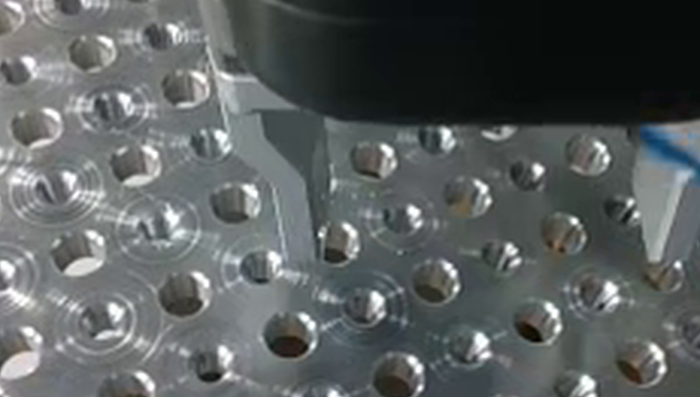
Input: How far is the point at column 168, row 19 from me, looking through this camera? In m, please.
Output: 0.197 metres.
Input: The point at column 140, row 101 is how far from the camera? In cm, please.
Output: That's 18.6 centimetres.
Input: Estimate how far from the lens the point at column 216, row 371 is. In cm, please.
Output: About 16.0 centimetres.
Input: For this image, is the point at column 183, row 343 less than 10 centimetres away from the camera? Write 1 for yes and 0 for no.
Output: 0
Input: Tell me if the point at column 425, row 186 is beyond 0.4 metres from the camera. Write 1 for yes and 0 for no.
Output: 0
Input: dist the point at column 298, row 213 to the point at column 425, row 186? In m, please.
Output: About 0.034 metres, straight-line.
